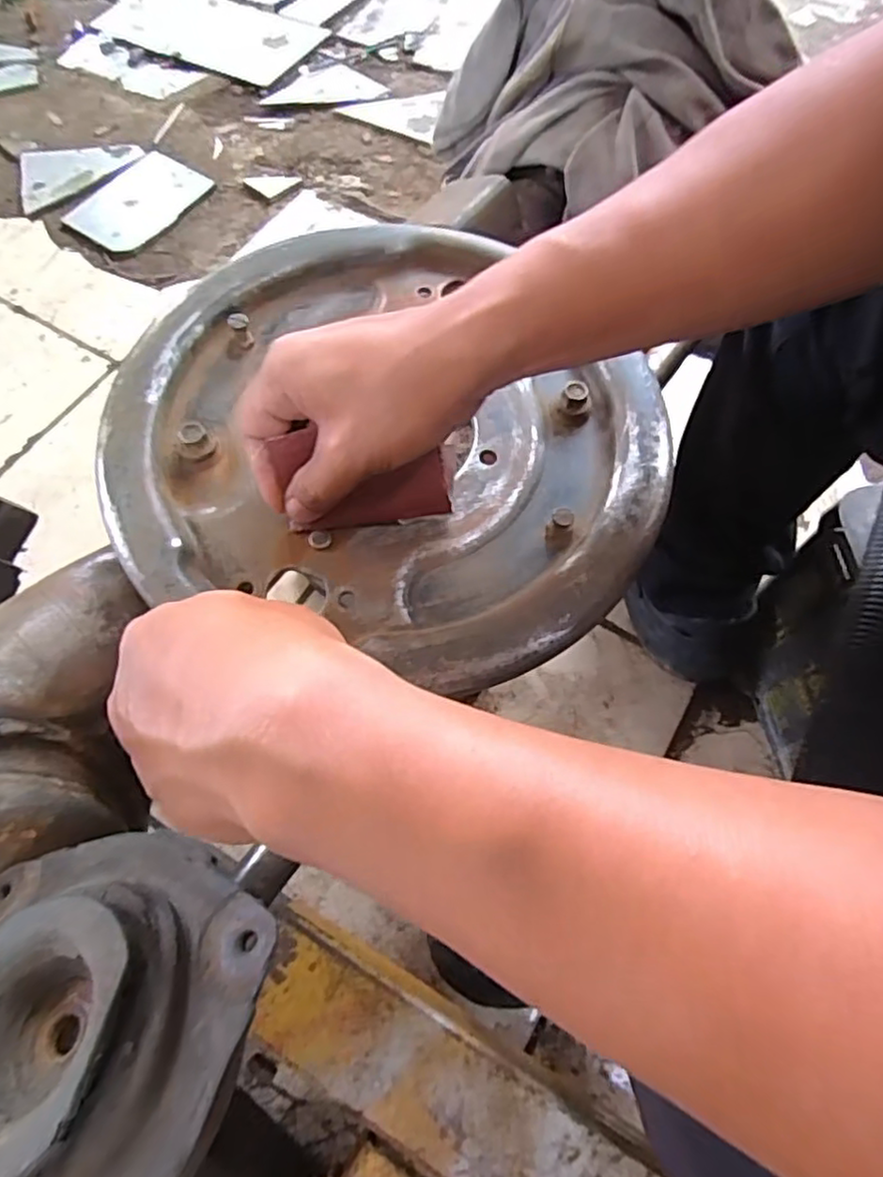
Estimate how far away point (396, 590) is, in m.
0.35
